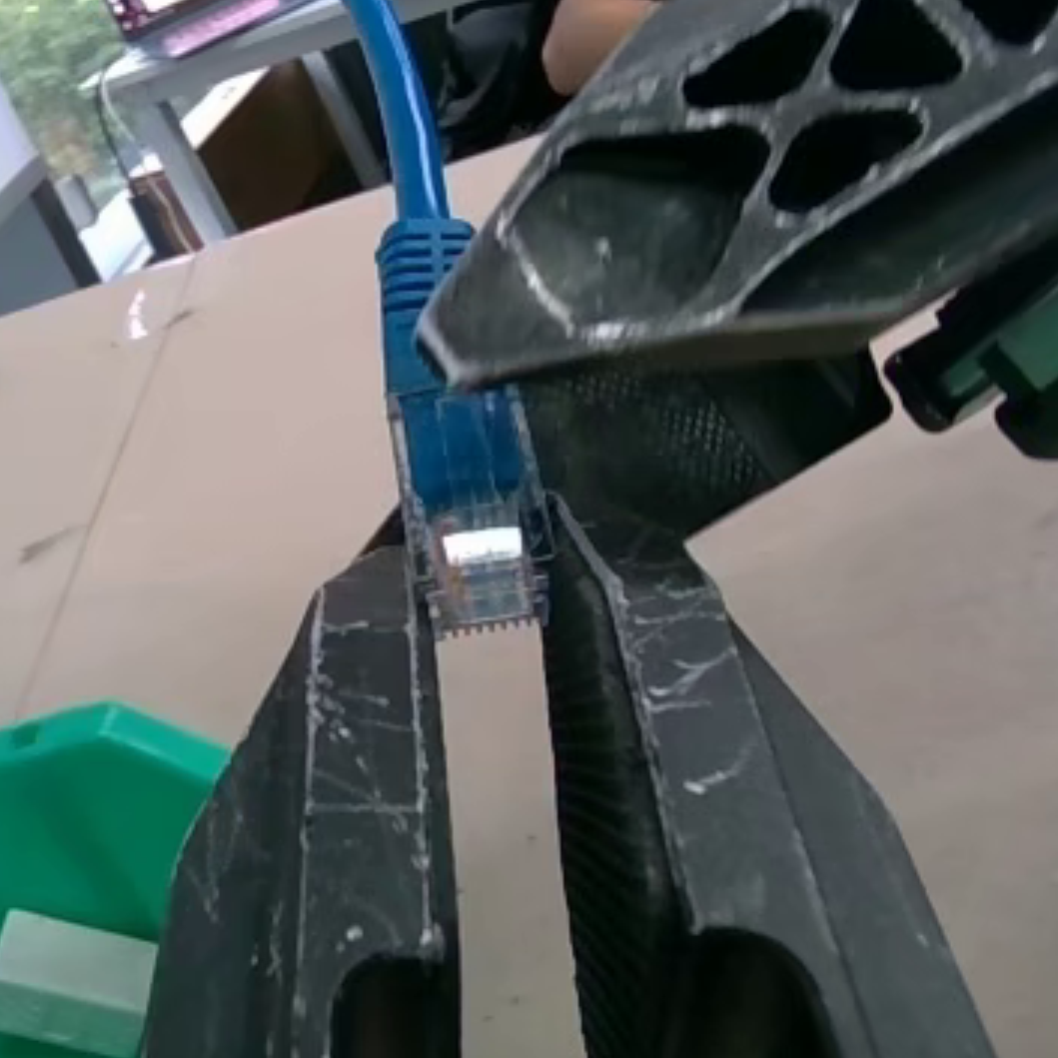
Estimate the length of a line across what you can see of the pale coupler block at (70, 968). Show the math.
Real size ≈ 2.5 cm
Edges: (53, 1043), (81, 926)
Size in the image = √((81 - 53)² + (1043 - 926)²) = 120 px
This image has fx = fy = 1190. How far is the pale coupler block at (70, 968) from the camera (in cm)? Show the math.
Distance from the camera = focal length · real size / size in the image = 1190 · 2.5 / 120 = 24.8 cm
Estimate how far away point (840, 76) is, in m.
0.08
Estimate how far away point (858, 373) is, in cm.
11.6
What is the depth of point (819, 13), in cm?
7.8
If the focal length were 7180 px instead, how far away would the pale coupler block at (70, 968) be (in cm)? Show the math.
Distance from the camera = focal length · real size / size in the image = 7180 · 2.5 / 120 = 149.6 cm
